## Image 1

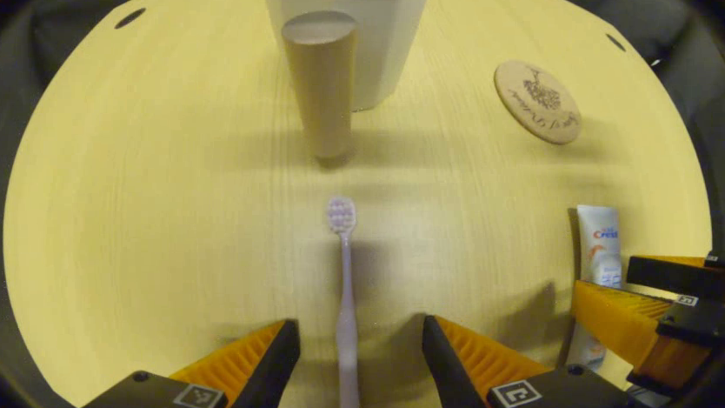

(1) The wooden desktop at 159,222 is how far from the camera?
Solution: 5.8 inches.
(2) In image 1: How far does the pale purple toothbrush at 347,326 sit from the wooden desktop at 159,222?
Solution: 5.5 inches.
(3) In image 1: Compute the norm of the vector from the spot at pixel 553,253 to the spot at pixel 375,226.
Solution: 5.1 inches.
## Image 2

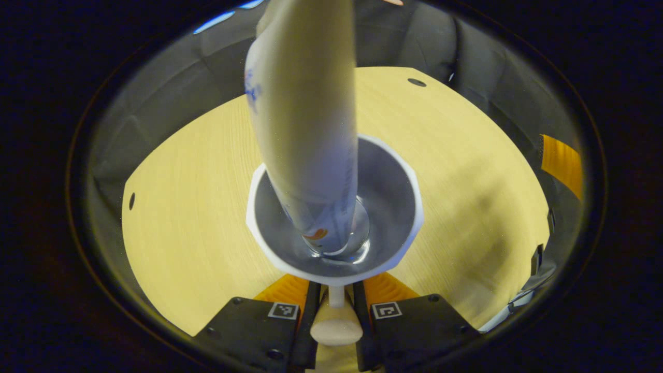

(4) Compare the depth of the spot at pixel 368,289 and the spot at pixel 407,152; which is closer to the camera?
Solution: The spot at pixel 368,289.
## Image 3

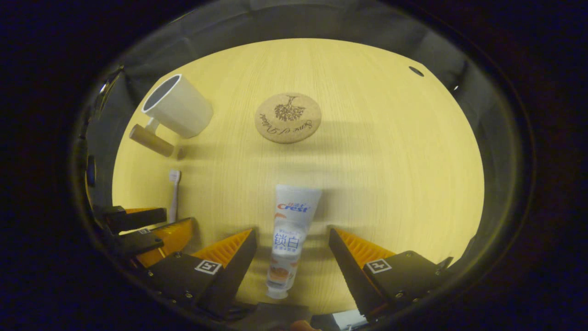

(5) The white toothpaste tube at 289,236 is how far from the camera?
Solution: 5.3 inches.
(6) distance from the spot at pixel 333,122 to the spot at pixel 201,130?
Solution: 7.9 inches.
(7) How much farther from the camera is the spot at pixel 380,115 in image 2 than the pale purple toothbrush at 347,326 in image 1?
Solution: 4.0 inches.
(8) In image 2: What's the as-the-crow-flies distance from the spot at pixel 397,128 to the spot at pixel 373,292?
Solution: 9.6 inches.
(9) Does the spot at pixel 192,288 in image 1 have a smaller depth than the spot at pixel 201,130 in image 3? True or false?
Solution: True.
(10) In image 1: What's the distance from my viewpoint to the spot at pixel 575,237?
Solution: 6.5 inches.
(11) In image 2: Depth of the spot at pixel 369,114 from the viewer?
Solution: 9.3 inches.
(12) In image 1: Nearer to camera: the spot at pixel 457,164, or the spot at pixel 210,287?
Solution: The spot at pixel 210,287.
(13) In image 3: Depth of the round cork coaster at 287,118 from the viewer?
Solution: 7.5 inches.
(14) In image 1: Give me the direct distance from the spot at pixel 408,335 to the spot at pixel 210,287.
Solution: 4.8 inches.
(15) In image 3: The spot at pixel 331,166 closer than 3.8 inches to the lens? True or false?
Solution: False.
